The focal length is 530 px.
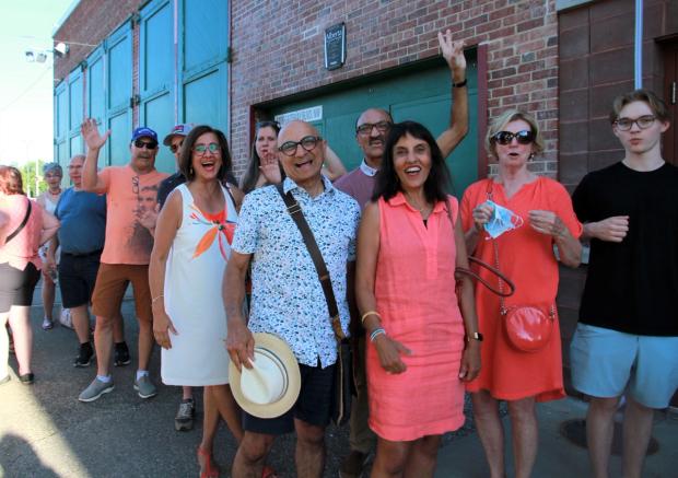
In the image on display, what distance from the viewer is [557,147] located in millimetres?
4086

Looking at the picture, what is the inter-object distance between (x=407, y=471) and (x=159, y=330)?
4.74ft

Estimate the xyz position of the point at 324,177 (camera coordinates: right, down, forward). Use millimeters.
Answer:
(-68, -282, 2443)

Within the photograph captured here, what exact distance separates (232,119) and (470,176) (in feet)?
13.7

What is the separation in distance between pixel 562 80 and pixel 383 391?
9.89ft

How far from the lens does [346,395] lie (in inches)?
92.3

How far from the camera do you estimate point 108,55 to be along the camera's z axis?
12727 millimetres

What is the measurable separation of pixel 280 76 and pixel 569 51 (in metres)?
3.88

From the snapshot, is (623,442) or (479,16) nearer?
(623,442)

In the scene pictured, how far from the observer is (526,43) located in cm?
424

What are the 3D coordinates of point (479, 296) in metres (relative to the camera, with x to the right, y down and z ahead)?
(0.67, 0.28, 2.55)

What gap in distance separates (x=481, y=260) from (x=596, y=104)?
2.10 metres

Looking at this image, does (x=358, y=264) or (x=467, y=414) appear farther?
(x=467, y=414)

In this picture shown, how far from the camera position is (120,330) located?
5.16m

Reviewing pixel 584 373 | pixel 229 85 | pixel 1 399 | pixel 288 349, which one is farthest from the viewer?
pixel 229 85

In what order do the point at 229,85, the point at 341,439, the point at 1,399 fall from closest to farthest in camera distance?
the point at 341,439 → the point at 1,399 → the point at 229,85

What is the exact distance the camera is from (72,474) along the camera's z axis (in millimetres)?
3084

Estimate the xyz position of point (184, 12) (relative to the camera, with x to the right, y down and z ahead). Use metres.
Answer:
(-2.64, -3.86, 9.07)

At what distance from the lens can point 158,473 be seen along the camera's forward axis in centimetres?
309

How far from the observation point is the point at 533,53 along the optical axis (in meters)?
4.21

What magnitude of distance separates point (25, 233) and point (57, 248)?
186cm

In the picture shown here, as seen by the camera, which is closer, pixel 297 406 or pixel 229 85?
pixel 297 406

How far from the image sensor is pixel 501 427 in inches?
103
